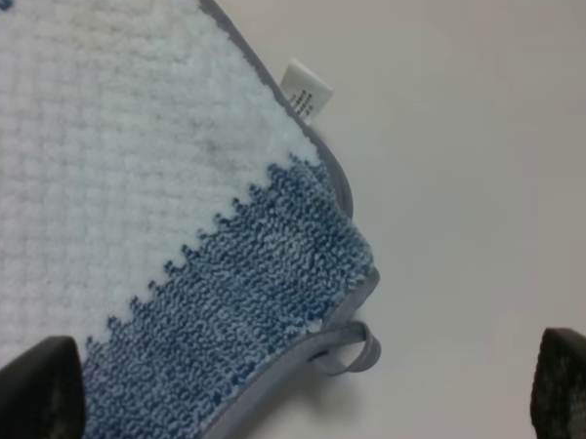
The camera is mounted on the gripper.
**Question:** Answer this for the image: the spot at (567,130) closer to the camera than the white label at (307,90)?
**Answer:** no

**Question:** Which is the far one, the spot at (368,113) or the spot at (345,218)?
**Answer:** the spot at (368,113)

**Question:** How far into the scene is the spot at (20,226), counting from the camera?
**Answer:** 18.7 centimetres

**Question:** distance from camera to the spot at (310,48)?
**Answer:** 25.4 centimetres

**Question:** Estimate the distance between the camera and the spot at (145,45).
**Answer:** 19.9 centimetres

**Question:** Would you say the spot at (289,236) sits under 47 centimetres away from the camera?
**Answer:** yes

